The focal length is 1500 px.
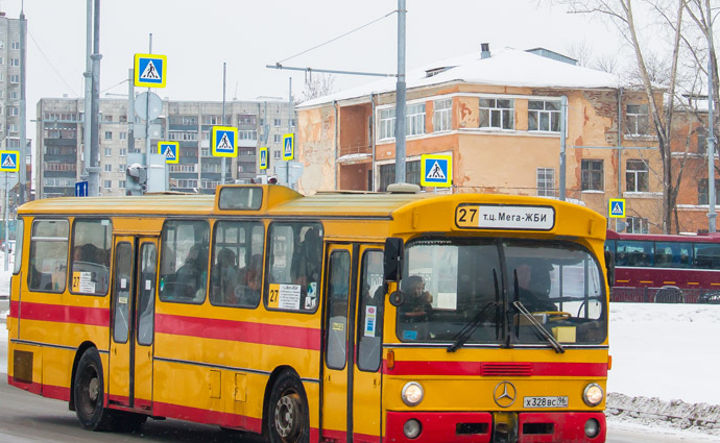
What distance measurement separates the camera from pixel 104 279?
51.7 feet

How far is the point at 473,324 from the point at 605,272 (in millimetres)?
1411

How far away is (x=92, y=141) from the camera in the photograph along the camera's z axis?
33.1 metres

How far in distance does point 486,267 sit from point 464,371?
842 mm

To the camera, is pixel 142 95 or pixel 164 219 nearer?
pixel 164 219

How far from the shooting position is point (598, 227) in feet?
40.4

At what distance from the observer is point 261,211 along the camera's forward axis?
13402 mm

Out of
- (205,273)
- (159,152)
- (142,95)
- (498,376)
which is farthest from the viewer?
(159,152)

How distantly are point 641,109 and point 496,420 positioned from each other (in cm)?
6497

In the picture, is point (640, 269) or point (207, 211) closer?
point (207, 211)

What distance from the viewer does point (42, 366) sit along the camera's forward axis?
1686cm

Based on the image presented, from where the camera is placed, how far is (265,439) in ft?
43.4

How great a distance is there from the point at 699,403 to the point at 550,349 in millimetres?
6125

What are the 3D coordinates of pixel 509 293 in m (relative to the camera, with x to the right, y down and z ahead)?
(1.18, 0.57, 11.86)

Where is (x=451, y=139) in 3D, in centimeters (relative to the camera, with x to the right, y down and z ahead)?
(440, -397, 7218)

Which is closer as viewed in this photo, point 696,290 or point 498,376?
point 498,376

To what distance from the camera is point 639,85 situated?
72.5 meters

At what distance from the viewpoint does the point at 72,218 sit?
1654cm

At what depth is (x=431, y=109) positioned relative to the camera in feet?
244

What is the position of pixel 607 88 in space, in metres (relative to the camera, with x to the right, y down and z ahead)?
(12.25, -6.60, 73.75)

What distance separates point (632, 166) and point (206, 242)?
206 feet

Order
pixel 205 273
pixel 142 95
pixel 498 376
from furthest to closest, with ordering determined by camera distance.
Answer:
pixel 142 95 > pixel 205 273 > pixel 498 376

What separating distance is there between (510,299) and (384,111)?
67839 millimetres
